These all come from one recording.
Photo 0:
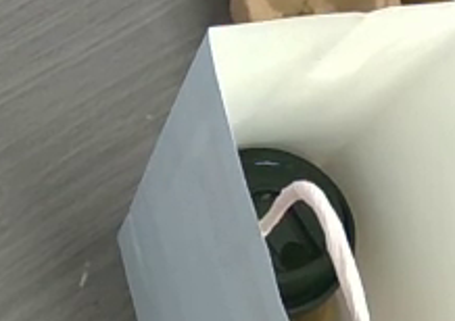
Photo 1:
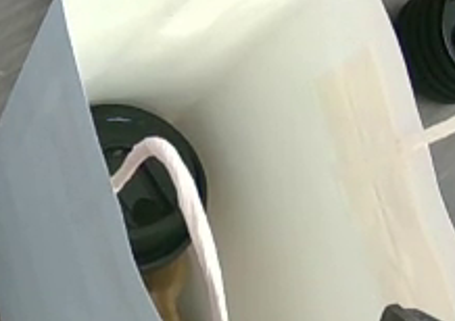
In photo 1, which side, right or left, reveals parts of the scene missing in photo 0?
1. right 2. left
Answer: 1
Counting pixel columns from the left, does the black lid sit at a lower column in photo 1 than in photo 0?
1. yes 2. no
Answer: 1
